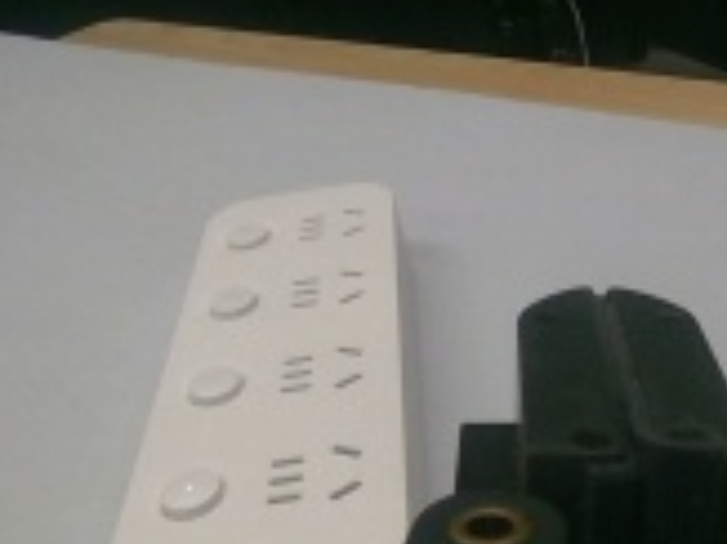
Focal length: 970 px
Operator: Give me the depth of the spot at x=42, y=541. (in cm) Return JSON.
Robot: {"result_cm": 27.6}
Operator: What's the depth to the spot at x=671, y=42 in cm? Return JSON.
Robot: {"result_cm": 210.2}
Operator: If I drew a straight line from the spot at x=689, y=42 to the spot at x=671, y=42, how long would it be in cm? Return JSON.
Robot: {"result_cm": 5.3}
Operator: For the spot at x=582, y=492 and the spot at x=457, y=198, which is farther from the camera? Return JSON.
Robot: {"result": "spot at x=457, y=198"}
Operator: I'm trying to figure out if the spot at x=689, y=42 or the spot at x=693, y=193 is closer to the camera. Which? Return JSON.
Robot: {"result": "spot at x=693, y=193"}
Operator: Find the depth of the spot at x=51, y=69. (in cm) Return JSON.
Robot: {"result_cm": 68.5}
